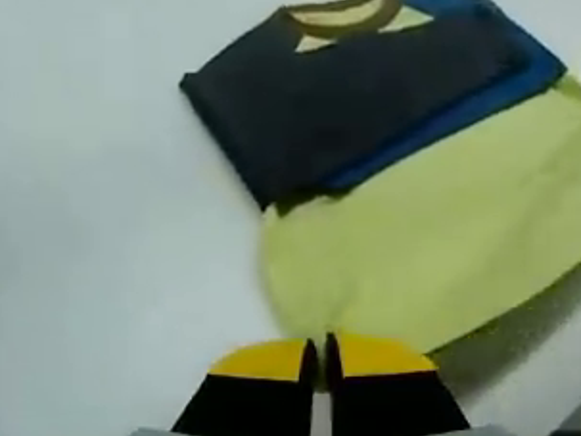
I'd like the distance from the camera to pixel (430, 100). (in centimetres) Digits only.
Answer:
31.1
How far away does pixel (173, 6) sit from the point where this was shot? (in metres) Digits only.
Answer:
0.394
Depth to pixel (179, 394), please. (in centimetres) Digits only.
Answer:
22.9
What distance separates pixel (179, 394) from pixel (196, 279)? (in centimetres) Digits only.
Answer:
7.7
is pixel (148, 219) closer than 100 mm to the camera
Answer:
no
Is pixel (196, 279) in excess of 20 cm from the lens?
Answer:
yes
